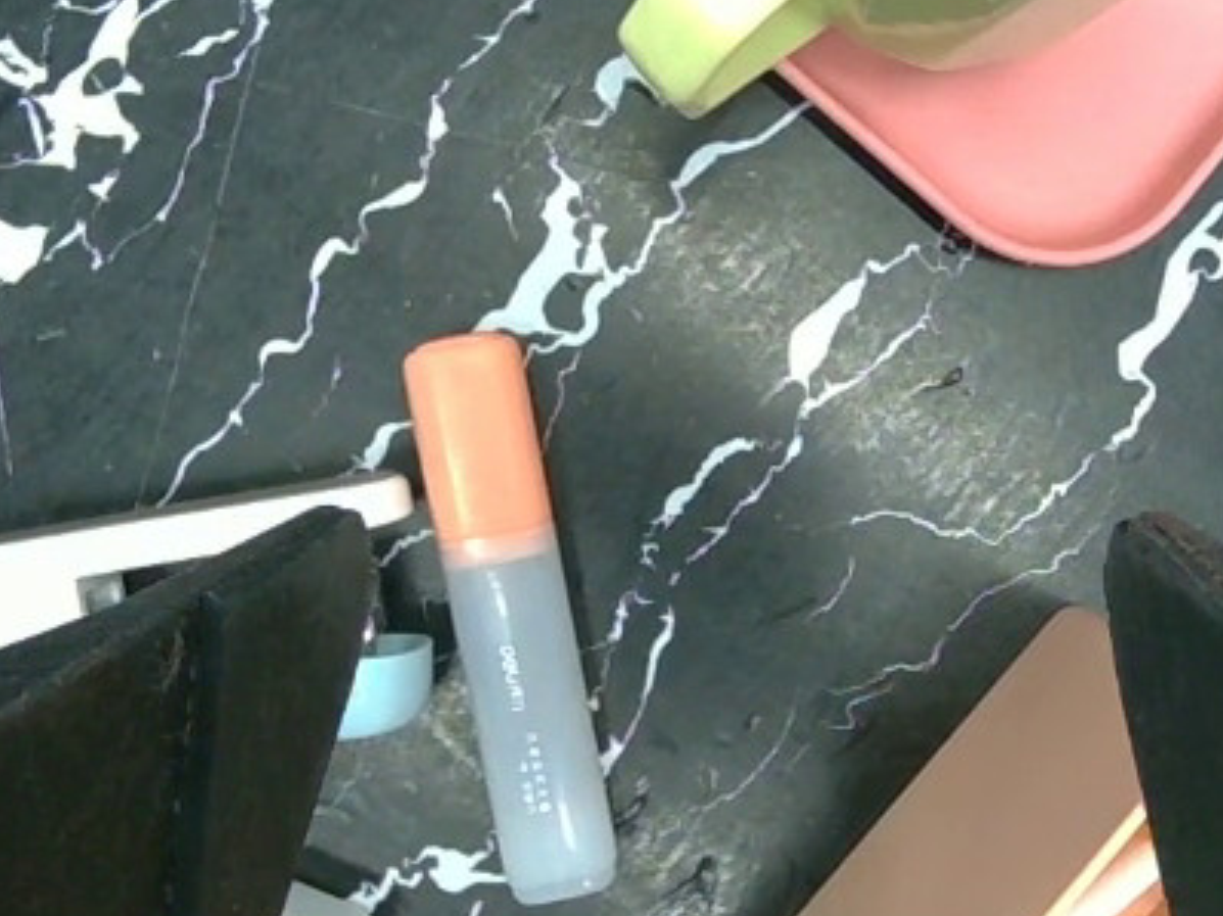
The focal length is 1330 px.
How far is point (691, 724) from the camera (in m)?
0.29
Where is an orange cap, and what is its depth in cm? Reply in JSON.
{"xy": [467, 369], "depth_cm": 26.5}
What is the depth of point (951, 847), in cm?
25.3
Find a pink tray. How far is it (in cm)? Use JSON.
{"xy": [1062, 145], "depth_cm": 28.9}
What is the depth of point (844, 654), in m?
0.29
